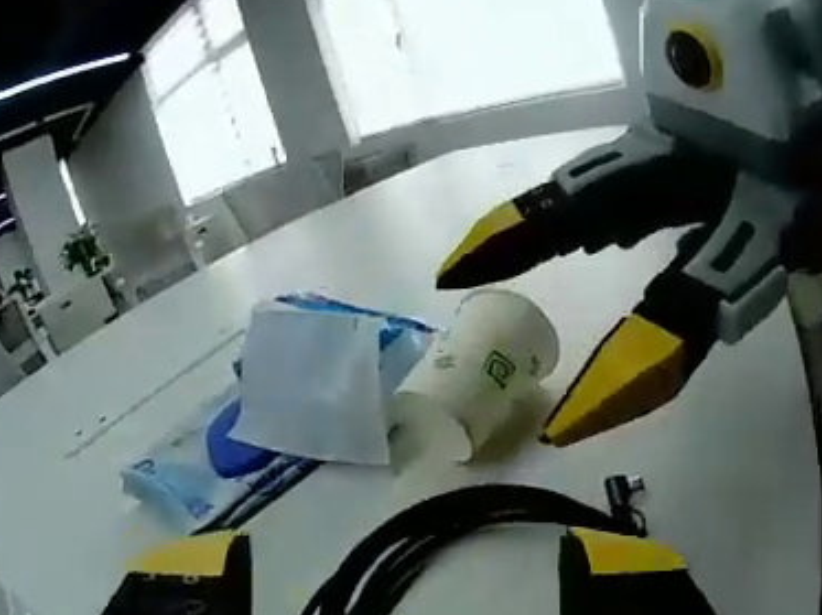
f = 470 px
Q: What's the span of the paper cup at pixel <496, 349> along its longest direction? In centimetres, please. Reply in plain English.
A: Physically, the paper cup at pixel <496, 349> is about 10.1 cm in length.
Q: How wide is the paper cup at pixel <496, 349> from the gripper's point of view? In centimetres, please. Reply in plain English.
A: The breadth of the paper cup at pixel <496, 349> is about 5.5 cm.
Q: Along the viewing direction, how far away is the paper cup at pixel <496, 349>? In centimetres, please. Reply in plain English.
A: The paper cup at pixel <496, 349> lies at roughly 24.0 cm from the camera.
